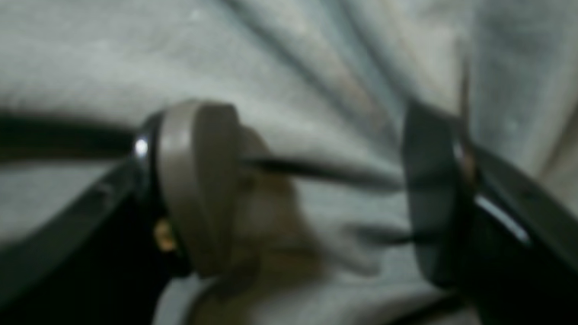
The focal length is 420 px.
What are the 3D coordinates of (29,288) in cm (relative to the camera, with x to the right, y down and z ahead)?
(-3.6, 1.8, 6.0)

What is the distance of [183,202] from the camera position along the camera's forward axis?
3.31 inches

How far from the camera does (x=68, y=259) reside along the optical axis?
6.6 centimetres

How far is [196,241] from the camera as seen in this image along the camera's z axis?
8.8 centimetres

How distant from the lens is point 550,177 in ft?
0.358

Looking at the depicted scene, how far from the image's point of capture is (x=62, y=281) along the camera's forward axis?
0.216 feet

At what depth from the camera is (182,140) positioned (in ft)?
0.270

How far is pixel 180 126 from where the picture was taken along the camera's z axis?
0.083 m

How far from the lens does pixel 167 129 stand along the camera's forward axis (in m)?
0.083

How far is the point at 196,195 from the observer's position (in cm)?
8.4

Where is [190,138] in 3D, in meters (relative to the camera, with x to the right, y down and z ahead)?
(-0.019, -0.005, 0.083)
